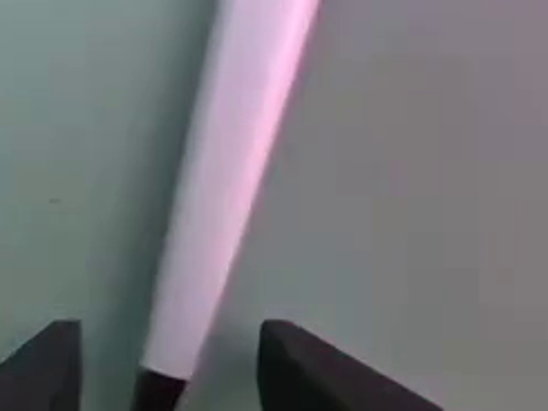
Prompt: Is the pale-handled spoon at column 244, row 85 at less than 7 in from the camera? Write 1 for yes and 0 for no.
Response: 1

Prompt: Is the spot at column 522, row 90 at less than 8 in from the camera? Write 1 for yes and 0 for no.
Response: 1

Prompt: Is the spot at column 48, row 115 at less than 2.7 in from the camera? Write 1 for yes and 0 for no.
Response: 0

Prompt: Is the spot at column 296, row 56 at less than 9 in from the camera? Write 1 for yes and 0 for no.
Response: 1

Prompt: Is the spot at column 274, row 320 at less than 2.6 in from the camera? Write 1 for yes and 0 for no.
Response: 0

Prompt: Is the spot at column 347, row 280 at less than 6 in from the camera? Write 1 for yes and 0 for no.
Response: 1

